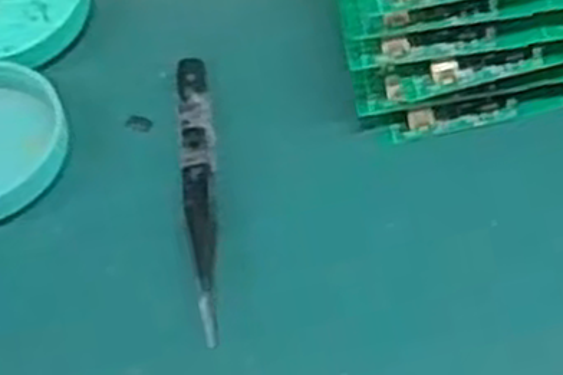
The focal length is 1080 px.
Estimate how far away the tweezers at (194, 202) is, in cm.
37.2
